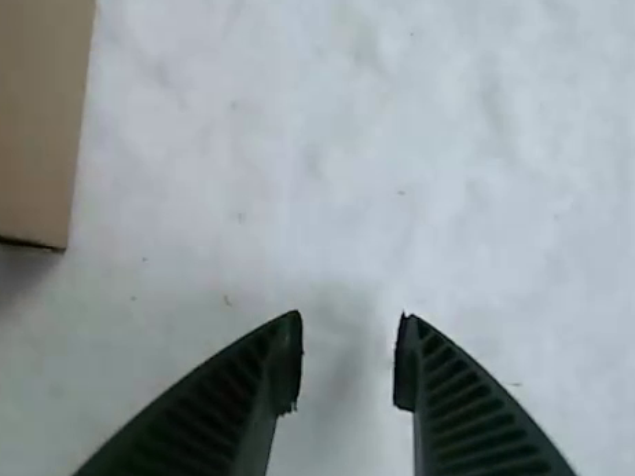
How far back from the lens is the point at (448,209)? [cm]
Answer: Approximately 19.2 centimetres.
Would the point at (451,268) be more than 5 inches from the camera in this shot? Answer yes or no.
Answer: Yes.
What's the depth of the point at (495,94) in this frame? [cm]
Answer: Approximately 19.9 centimetres.
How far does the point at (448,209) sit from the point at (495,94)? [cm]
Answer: Approximately 4.1 centimetres.
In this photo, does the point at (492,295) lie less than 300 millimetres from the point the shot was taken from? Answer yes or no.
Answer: Yes.
